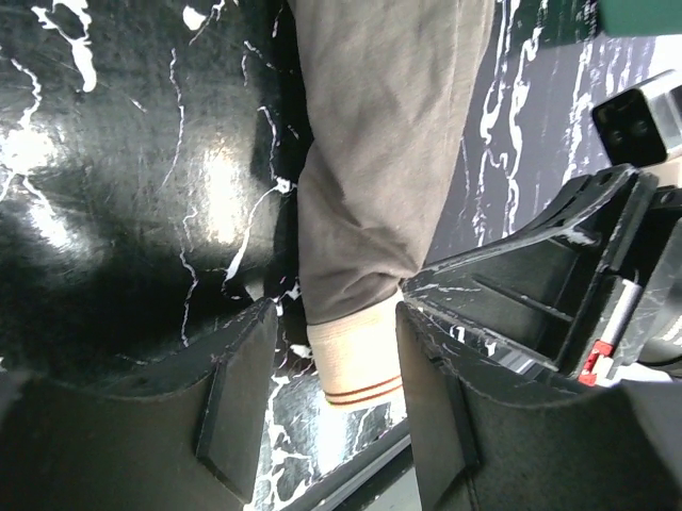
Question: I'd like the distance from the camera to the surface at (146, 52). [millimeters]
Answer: 109 mm

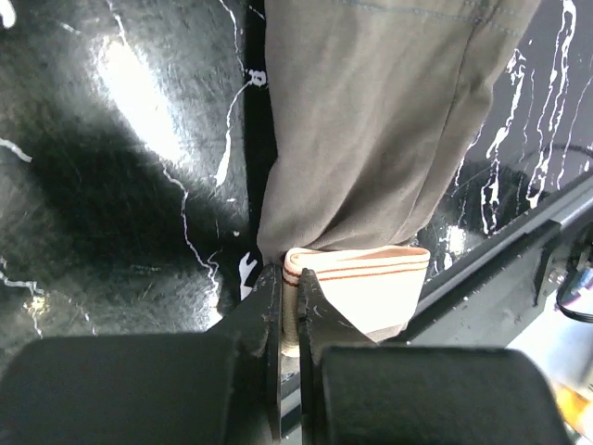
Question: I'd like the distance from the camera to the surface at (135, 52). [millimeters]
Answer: 100 mm

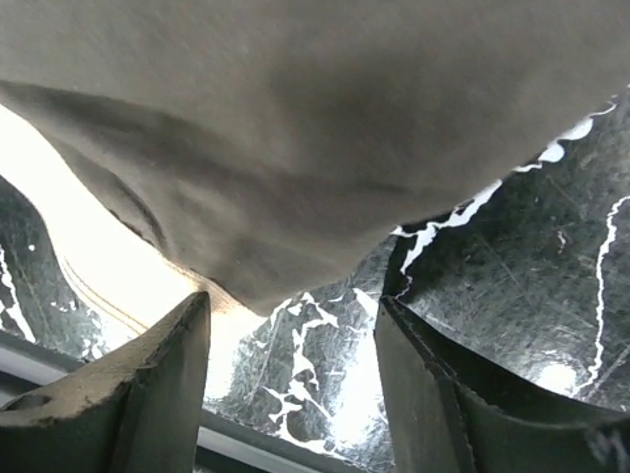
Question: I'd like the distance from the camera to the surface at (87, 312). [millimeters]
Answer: 188 mm

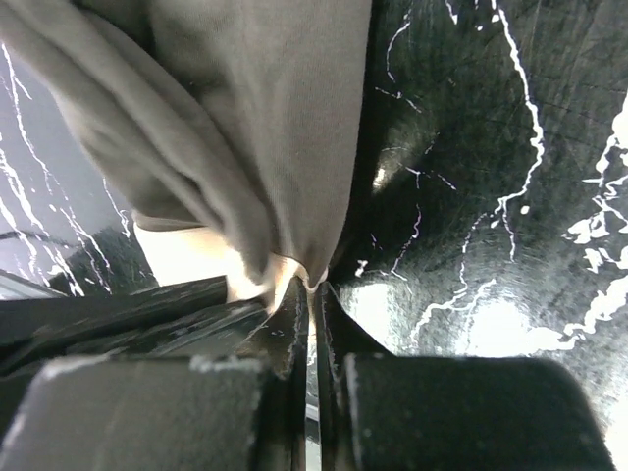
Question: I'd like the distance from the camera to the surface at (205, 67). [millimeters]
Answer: 121 mm

